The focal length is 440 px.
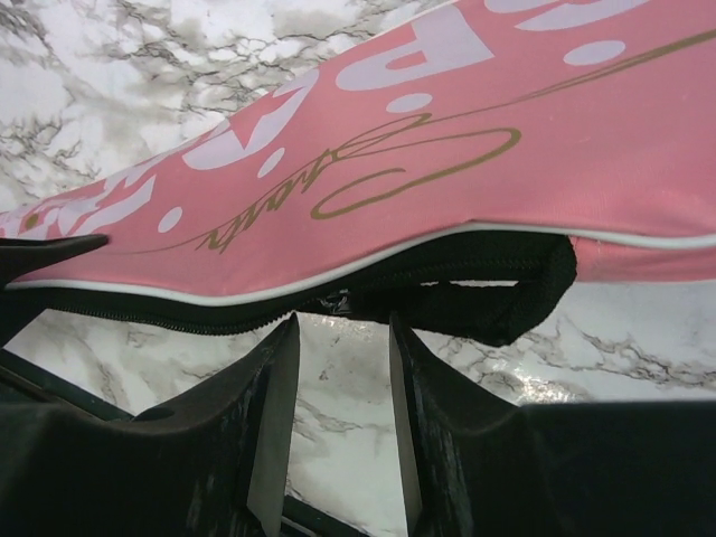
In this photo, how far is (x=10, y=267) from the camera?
0.593 feet

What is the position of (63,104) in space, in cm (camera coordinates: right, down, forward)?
(-26.0, -14.5, 37.9)

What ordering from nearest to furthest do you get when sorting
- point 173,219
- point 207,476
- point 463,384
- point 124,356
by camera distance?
point 207,476, point 463,384, point 173,219, point 124,356

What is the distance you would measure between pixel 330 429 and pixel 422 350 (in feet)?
0.838

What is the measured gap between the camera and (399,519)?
334 mm

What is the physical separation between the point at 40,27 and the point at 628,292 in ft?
1.678

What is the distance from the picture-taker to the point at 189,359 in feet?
1.212

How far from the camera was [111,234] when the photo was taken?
0.767 feet

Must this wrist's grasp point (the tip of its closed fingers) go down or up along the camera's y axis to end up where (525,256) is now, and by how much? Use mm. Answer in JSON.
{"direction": "up", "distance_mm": 24}

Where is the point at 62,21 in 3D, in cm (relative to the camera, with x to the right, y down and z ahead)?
(-25.5, -21.2, 37.0)

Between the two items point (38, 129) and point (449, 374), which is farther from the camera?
point (38, 129)

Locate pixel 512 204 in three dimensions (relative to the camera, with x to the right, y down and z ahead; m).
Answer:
(0.045, -0.020, 0.129)

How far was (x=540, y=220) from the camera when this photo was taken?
12.3 centimetres

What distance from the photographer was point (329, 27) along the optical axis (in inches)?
12.29

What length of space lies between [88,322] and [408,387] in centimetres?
39.6

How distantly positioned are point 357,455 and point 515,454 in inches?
12.81

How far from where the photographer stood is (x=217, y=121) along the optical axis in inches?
13.42

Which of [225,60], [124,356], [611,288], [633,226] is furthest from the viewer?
[124,356]

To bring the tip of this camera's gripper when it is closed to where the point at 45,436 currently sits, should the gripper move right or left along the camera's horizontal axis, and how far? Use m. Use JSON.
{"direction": "left", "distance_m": 0.019}

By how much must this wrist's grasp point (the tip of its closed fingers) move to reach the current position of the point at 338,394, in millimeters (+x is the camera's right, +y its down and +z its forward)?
(-11, 75, 188)

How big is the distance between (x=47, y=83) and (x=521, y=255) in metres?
0.441

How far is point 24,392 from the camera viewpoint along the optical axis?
1.385 ft

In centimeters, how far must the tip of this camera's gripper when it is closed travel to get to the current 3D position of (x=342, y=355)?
18.9

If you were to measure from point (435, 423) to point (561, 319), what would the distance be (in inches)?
10.11

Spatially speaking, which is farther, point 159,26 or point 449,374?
point 159,26

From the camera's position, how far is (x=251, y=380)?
3.64 inches

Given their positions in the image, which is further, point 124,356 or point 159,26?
point 124,356
